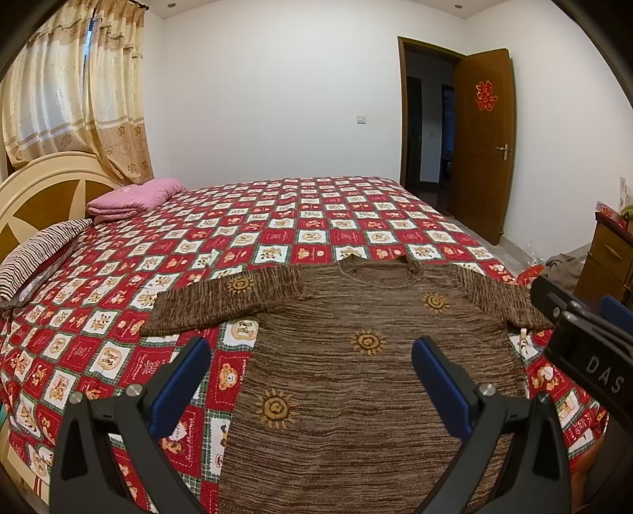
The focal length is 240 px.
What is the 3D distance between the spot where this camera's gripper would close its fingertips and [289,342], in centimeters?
21.7

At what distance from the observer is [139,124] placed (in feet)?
4.580

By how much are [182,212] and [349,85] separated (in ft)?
6.277

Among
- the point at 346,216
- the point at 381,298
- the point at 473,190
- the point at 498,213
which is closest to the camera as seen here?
the point at 381,298

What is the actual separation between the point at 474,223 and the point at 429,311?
2.401 metres

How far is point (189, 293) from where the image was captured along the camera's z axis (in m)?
0.444

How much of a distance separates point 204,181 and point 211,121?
0.593 m

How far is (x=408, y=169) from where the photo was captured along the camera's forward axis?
356.6 cm

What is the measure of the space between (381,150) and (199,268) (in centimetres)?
217.8

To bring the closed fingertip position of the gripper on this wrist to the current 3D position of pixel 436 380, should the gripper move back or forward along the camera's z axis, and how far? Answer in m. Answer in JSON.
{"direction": "back", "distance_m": 0.051}

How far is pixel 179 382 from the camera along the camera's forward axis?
0.075 meters

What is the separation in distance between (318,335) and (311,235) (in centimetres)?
35.5

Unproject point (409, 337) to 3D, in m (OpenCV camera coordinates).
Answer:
(0.148, 0.101, 0.326)

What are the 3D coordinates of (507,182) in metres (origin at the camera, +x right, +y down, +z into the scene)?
(1.784, -0.779, 1.519)

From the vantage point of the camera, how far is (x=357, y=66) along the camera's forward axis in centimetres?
164.7

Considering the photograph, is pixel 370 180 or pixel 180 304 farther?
pixel 370 180

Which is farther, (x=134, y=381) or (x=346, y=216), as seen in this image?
(x=346, y=216)

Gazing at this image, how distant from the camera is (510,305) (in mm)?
344

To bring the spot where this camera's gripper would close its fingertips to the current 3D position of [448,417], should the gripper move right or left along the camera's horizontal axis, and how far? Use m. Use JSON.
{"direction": "right", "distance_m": 0.051}

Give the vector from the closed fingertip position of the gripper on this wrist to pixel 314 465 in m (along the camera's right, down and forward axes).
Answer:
(0.006, 0.167, 0.058)

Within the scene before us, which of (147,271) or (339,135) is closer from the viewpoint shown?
(147,271)

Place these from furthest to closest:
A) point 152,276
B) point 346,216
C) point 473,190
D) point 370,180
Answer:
point 473,190 > point 370,180 > point 346,216 > point 152,276

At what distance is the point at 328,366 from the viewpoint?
0.973 feet

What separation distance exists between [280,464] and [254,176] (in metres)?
2.265

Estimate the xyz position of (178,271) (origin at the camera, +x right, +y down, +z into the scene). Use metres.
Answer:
(-0.324, 0.006, 0.541)

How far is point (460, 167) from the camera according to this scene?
7.075 feet

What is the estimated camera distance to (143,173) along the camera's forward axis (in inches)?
62.20
